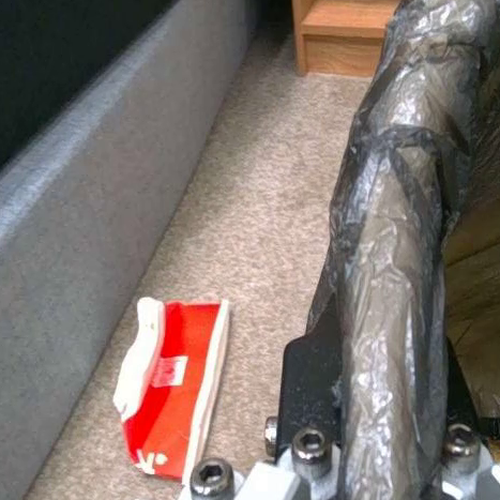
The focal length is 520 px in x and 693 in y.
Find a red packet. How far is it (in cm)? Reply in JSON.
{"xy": [170, 369], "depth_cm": 54.7}
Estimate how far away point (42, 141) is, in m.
0.502
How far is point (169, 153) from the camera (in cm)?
66.5
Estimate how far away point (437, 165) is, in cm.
12.1
